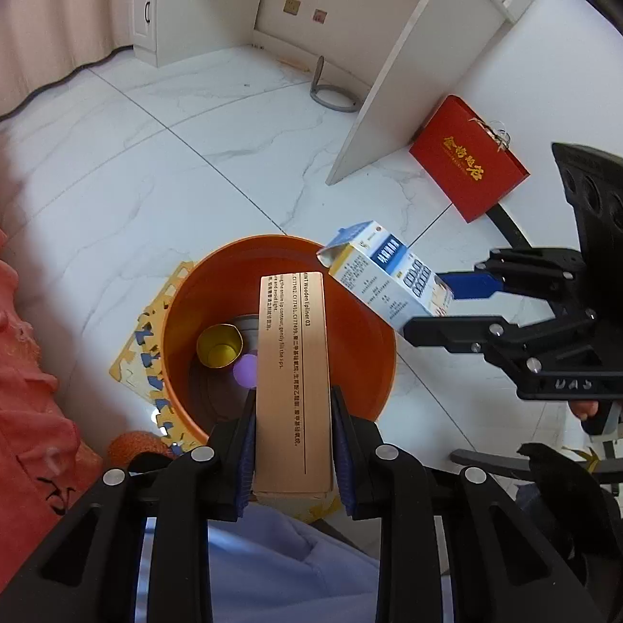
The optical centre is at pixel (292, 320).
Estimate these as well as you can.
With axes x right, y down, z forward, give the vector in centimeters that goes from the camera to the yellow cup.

(-12.0, 2.4, 47.1)

